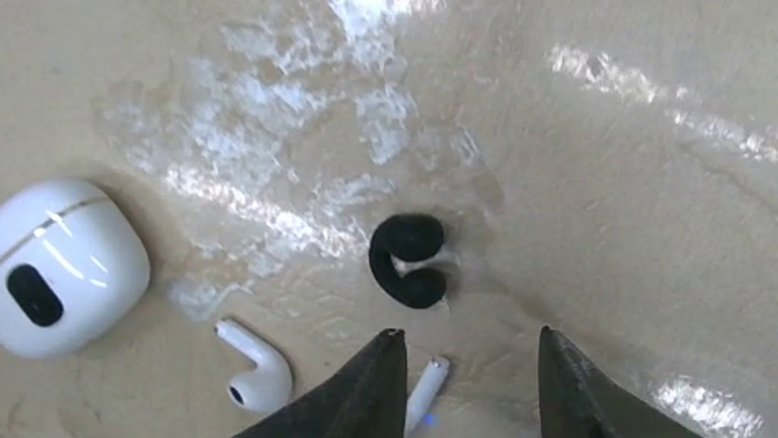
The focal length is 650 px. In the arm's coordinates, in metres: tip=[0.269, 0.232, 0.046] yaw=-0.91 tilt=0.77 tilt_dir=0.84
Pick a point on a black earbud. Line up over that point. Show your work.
Black earbud: pixel (411, 236)
Going straight down, the gripper lands at: (493, 314)
Gap right in the image ≈ -0.021 m
Gap up in the image ≈ 0.023 m
Image right, in the arm's axes = (cos(yaw), sin(yaw)) = (cos(-0.91), sin(-0.91)) = (0.614, -0.790)
Image up, in the arm's axes = (-sin(yaw), cos(yaw)) = (0.790, 0.614)
Move = gap right · image right + gap up · image up = -0.021 · (0.614, -0.790) + 0.023 · (0.790, 0.614) = (0.005, 0.031) m
New position = tip + move = (0.269, 0.232) + (0.005, 0.031) = (0.274, 0.263) m
Distance to move = √(0.005² + 0.031²) = 0.031 m
Lined up before moving (within 0.02 m)? 0.031 ≥ 0.02, so no
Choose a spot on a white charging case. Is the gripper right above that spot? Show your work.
White charging case: pixel (51, 268)
Going straight down, the gripper lands at: (493, 314)
Gap right in the image ≈ -0.119 m
Gap up in the image ≈ 0.014 m
Image right, in the arm's axes = (cos(yaw), sin(yaw)) = (cos(-0.91), sin(-0.91)) = (0.614, -0.790)
Image up, in the arm's axes = (-sin(yaw), cos(yaw)) = (0.790, 0.614)
Move = gap right · image right + gap up · image up = -0.119 · (0.614, -0.790) + 0.014 · (0.790, 0.614) = (-0.062, 0.103) m
New position = tip + move = (0.269, 0.232) + (-0.062, 0.103) = (0.207, 0.335) m
Distance to move = √((-0.062)² + 0.103²) = 0.120 m
Lined up (within 0.02 m)? 0.120 ≥ 0.02, so no
